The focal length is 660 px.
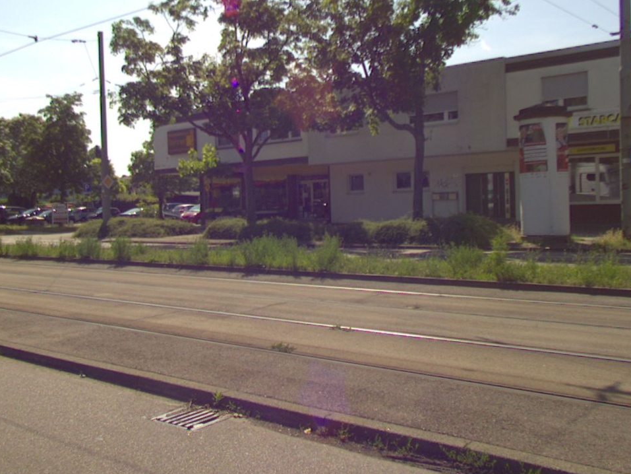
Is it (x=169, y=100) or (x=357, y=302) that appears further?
(x=169, y=100)

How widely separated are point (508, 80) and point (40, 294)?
22235 mm

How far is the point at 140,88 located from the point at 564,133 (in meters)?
15.9

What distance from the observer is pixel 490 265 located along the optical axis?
38.5ft

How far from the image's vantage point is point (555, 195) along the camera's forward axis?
68.0 ft

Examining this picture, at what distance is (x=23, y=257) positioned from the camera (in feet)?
62.1

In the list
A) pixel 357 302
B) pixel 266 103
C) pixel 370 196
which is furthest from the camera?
pixel 370 196

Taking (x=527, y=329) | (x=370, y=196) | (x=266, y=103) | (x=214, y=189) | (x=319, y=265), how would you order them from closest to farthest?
1. (x=527, y=329)
2. (x=319, y=265)
3. (x=266, y=103)
4. (x=370, y=196)
5. (x=214, y=189)

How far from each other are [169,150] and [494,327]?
34.3 m

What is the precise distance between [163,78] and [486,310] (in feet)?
62.9

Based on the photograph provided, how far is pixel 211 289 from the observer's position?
11805mm

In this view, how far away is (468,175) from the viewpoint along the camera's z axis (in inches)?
1250

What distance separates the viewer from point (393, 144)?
31177 mm

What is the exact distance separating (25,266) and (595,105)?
70.3ft

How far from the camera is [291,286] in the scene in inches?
473

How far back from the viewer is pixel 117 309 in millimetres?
9428

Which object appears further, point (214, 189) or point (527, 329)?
point (214, 189)

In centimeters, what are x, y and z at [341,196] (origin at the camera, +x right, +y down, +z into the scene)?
(131, -209, 3526)

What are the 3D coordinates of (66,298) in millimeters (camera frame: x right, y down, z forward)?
(-4268, 1039, 10934)

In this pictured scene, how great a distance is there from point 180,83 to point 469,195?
47.6ft

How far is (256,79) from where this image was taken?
2827 cm

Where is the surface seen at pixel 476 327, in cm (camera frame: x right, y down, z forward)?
(179, 99, 774)

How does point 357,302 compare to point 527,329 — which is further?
point 357,302
